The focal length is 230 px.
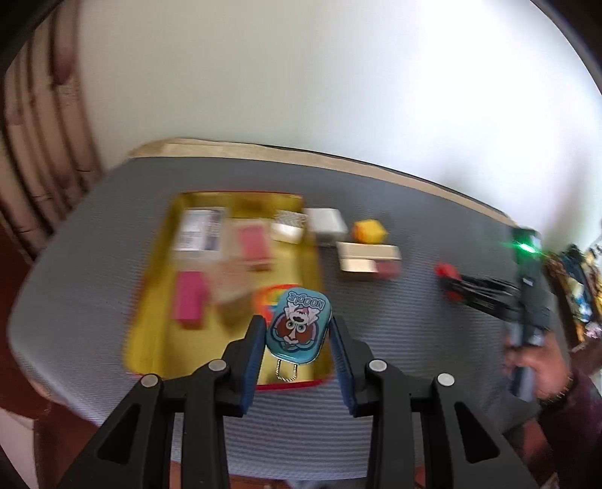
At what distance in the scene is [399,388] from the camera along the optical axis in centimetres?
6.6

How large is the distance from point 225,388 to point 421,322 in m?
0.264

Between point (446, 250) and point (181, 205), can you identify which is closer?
point (181, 205)

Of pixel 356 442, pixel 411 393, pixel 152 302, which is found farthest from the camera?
pixel 152 302

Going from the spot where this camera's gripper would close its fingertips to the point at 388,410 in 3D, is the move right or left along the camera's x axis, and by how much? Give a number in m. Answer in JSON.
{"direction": "right", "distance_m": 0.029}

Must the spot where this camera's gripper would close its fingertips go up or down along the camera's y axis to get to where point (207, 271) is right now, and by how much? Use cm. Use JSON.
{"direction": "up", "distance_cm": 2.3}

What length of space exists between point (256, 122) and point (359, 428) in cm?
58.9

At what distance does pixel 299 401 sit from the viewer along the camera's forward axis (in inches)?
7.52

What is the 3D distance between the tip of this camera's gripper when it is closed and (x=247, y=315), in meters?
0.124

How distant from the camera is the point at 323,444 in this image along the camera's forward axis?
0.541 ft

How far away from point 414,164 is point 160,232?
573mm

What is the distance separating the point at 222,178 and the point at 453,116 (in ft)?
1.777

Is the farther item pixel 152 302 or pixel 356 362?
pixel 152 302

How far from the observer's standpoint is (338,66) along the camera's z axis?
34.5 centimetres

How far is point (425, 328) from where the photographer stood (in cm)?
25.3

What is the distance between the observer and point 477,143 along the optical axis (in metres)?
0.407

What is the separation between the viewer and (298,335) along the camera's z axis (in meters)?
0.110

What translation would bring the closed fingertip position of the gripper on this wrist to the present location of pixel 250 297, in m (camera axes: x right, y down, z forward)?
(-0.045, 0.002, 0.091)

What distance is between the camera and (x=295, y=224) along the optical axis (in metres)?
0.295

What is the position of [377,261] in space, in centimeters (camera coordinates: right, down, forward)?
(10.4, 0.3, 28.8)

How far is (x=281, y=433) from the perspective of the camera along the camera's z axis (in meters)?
0.169

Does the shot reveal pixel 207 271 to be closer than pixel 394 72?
Yes

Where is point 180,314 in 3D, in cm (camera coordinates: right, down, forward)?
(-11.9, 5.6, 21.0)

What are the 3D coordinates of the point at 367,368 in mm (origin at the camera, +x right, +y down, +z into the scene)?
(27, 42, 79)

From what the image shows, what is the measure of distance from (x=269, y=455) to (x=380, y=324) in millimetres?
187

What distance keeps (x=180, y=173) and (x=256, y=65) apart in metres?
0.283

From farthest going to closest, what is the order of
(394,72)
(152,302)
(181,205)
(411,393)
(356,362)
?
1. (394,72)
2. (181,205)
3. (152,302)
4. (356,362)
5. (411,393)
